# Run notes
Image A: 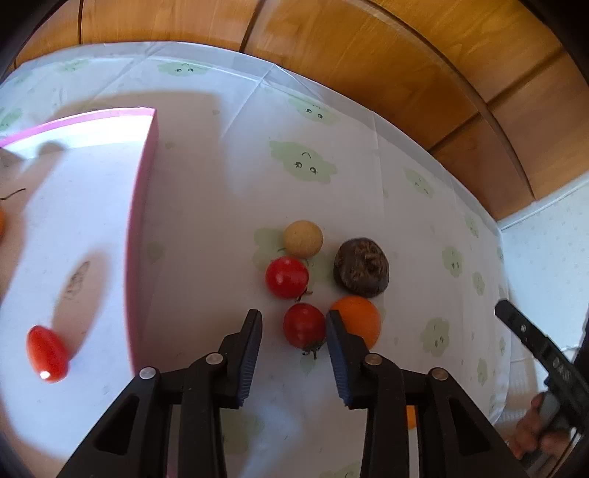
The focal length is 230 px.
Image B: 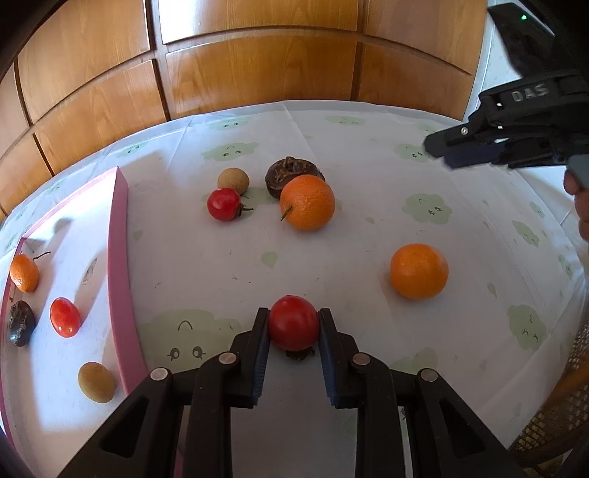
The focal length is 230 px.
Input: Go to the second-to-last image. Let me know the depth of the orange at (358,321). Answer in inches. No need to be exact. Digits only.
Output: 5
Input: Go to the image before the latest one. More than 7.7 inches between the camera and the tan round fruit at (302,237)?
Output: no
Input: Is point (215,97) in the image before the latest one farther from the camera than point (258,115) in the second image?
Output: no
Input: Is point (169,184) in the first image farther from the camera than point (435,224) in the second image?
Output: no
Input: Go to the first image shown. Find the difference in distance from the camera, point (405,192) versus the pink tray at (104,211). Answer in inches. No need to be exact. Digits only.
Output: 6
